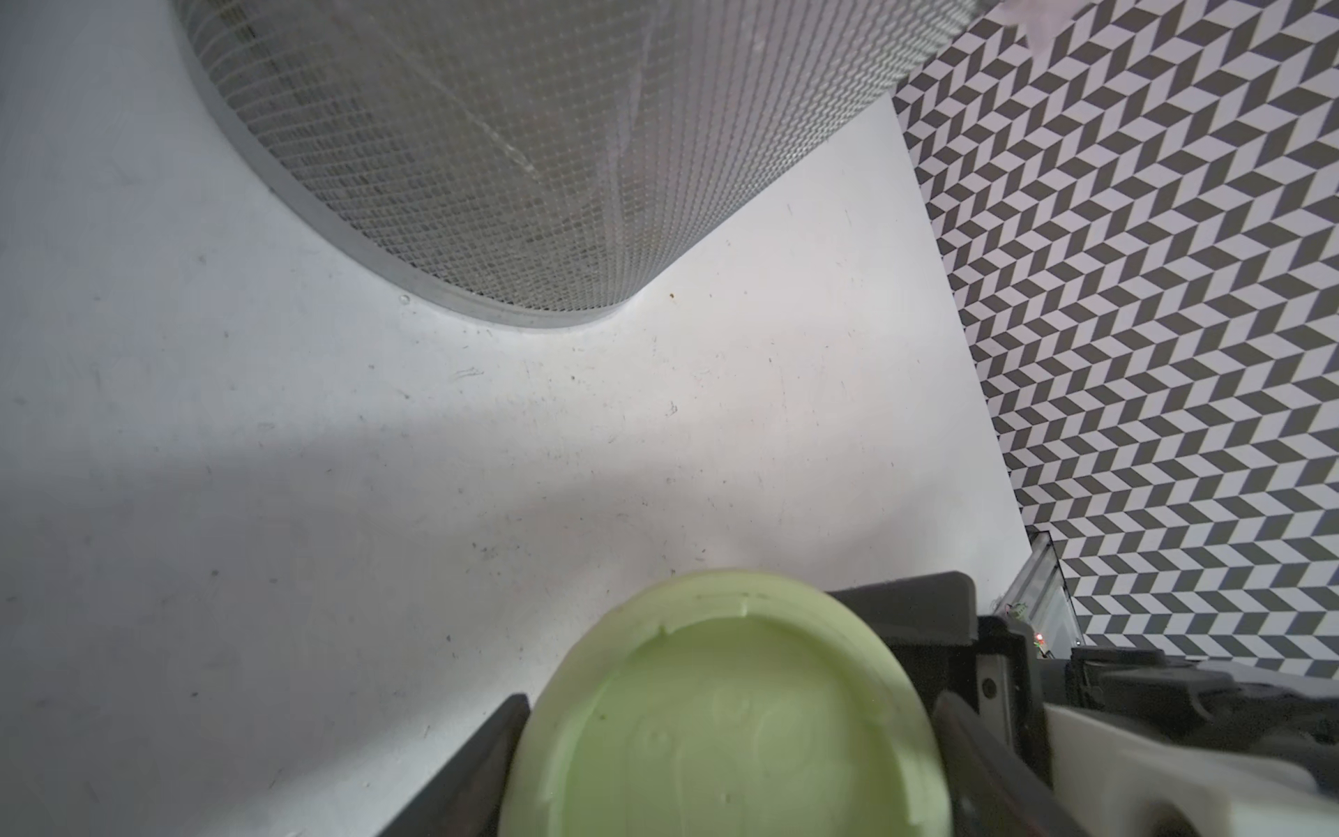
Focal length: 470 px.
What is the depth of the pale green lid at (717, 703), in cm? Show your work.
Physical size ≈ 6.6 cm
Opposite edges: (536, 703), (920, 703)
Size in the image = 920 - 536 = 384 px
Distance from the camera = focal length * physical size / size in the image = 470 * 6.6 / 384 = 8.1 cm
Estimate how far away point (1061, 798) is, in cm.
12.6
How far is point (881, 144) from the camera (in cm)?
58.1
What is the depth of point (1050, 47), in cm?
52.5
